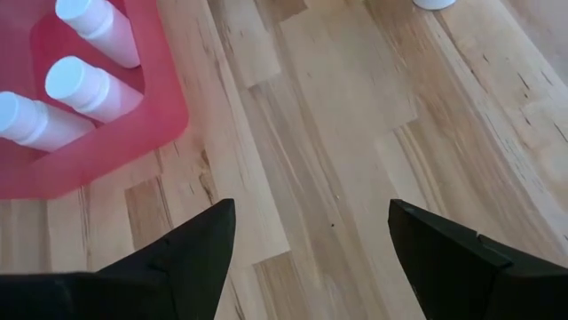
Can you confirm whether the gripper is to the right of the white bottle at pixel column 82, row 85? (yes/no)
yes
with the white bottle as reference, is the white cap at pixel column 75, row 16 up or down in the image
up
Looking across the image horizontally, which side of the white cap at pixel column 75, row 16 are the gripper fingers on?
right
